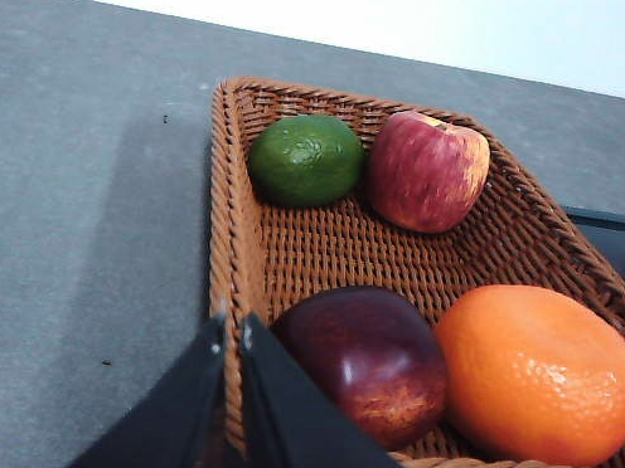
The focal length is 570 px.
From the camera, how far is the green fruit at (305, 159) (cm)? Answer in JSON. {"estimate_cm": 33.5}
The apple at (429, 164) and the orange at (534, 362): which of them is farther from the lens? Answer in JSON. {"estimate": "apple"}
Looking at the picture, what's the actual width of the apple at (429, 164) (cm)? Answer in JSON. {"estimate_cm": 6.7}
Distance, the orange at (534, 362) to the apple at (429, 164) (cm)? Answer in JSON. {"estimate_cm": 14.6}
